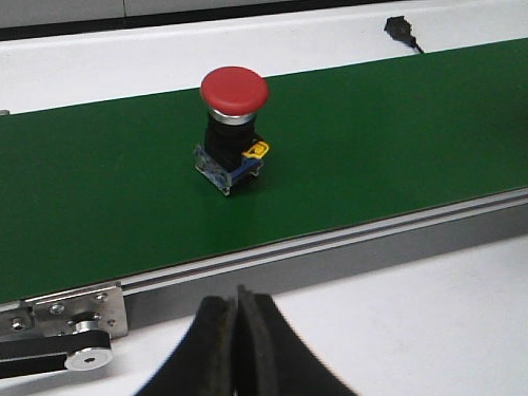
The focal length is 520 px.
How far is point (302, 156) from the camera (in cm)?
36.1
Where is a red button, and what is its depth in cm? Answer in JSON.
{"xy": [234, 91], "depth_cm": 27.4}
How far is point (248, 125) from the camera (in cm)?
29.0
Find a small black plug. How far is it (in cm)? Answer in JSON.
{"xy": [397, 27], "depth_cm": 56.4}
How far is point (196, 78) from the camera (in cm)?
50.8
